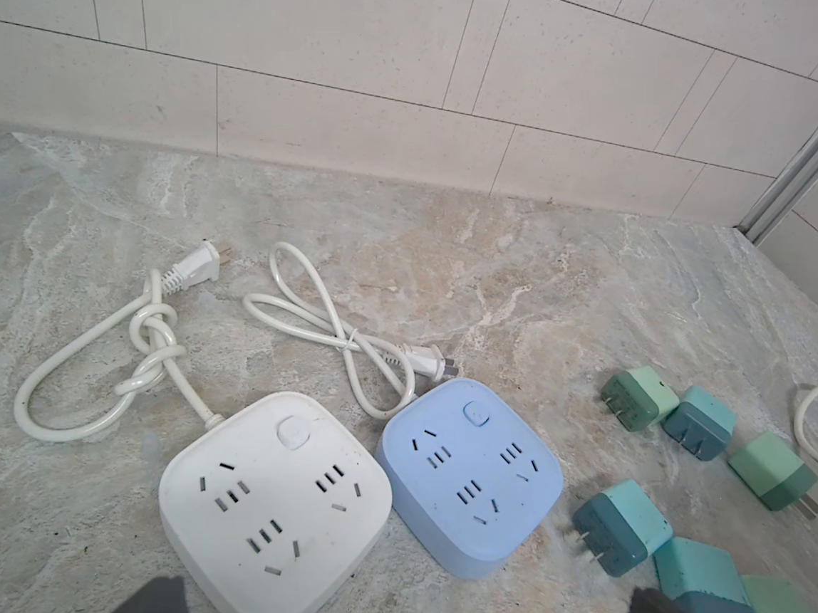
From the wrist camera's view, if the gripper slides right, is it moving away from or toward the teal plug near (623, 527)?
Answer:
toward
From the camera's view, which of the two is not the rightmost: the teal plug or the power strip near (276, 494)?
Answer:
the power strip
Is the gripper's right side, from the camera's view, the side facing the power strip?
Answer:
no
